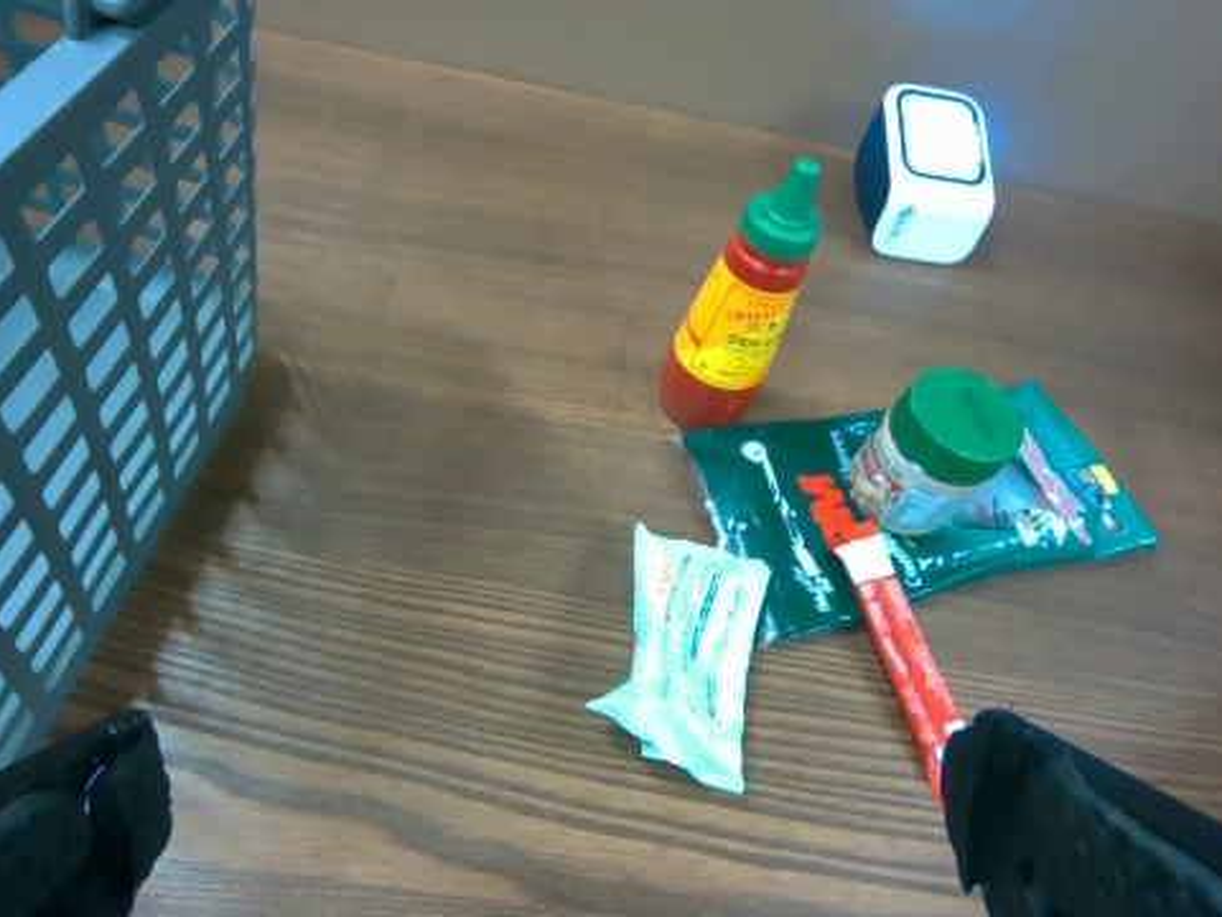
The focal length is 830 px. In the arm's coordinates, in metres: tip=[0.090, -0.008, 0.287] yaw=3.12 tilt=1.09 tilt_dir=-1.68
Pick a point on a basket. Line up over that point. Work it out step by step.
Basket: pixel (1, 141)
Where the gripper would land: below the picture
Error right in the picture ~ -0.125 m
Error up in the picture ~ 0.140 m
Picture right, in the arm's axes = (cos(yaw), sin(yaw)) = (cos(3.12), sin(3.12)) = (-1.000, 0.022)
Picture up, in the arm's axes = (-sin(yaw), cos(yaw)) = (-0.022, -1.000)
Move = error right * picture right + error up * picture up = -0.125 * (-1.000, 0.022) + 0.140 * (-0.022, -1.000) = (0.122, -0.143) m
Goal = tip + move = (0.090, -0.008) + (0.122, -0.143) = (0.212, -0.151) m
Length of the move = sqrt(0.122**2 + (-0.143)**2) = 0.188 m
Lined up already (within 0.02 m)? 0.188 >= 0.02, so no
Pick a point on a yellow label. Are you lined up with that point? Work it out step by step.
Yellow label: pixel (731, 329)
Where the gripper would land: below the picture
Error right in the picture ~ 0.129 m
Error up in the picture ~ 0.302 m
Picture right, in the arm's axes = (cos(yaw), sin(yaw)) = (cos(3.12), sin(3.12)) = (-1.000, 0.022)
Picture up, in the arm's axes = (-sin(yaw), cos(yaw)) = (-0.022, -1.000)
Move = error right * picture right + error up * picture up = 0.129 * (-1.000, 0.022) + 0.302 * (-0.022, -1.000) = (-0.136, -0.299) m
Goal = tip + move = (0.090, -0.008) + (-0.136, -0.299) = (-0.046, -0.307) m
Length of the move = sqrt((-0.136)**2 + (-0.299)**2) = 0.328 m
Lined up (within 0.02 m)? 0.328 >= 0.02, so no
